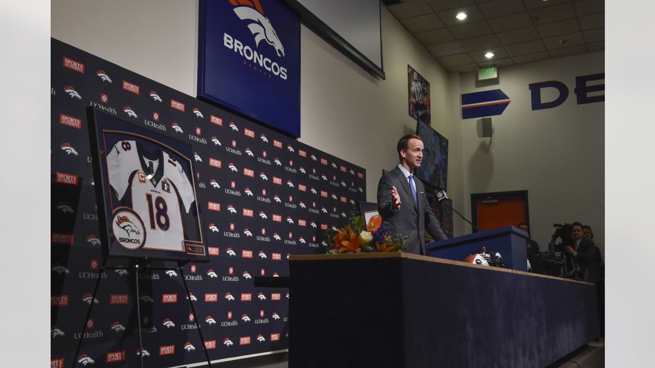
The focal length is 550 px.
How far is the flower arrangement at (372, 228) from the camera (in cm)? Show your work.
Edge pixels: (326, 242), (408, 240)
True size ≈ 28.9 cm
Size in pixels = √((408 - 326)² + (242 - 240)²) = 82 px
Depth = focal length · true size / size in pixels = 550 · 28.9 / 82 = 193.8 cm
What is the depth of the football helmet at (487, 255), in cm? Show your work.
Edge pixels: (479, 247), (503, 266)
True size ≈ 13.6 cm
Size in pixels = √((503 - 479)² + (266 - 247)²) = 31 px
Depth = focal length · true size / size in pixels = 550 · 13.6 / 31 = 241.3 cm
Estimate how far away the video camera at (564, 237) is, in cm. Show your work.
Edge pixels: (564, 223), (564, 247)
True size ≈ 30.2 cm
Size in pixels = 247 - 223 = 24 px
Depth = focal length · true size / size in pixels = 550 · 30.2 / 24 = 692.1 cm
